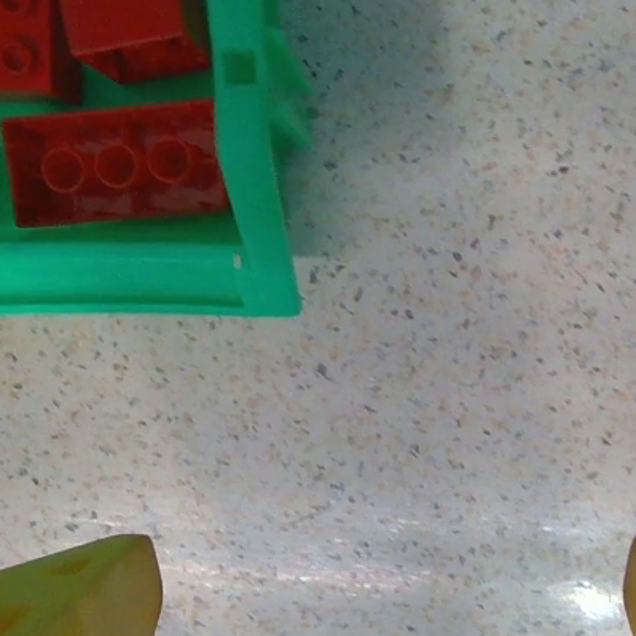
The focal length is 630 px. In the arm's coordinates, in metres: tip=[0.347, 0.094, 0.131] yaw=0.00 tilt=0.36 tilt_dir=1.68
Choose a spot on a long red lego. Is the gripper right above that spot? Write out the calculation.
Long red lego: pixel (121, 161)
Going straight down, the gripper lands at: (404, 399)
Gap right in the picture ~ -0.081 m
Gap up in the picture ~ 0.076 m
Picture right, in the arm's axes = (cos(yaw), sin(yaw)) = (cos(0.00), sin(0.00)) = (1.000, 0.000)
Picture up, in the arm's axes = (-sin(yaw), cos(yaw)) = (0.000, 1.000)
Move = gap right * picture right + gap up * picture up = -0.081 * (1.000, 0.000) + 0.076 * (0.000, 1.000) = (-0.081, 0.076) m
Target = tip + move = (0.347, 0.094) + (-0.081, 0.076) = (0.266, 0.170) m
Distance to move = sqrt((-0.081)**2 + 0.076**2) = 0.111 m
Lined up (within 0.02 m)? 0.111 >= 0.02, so no
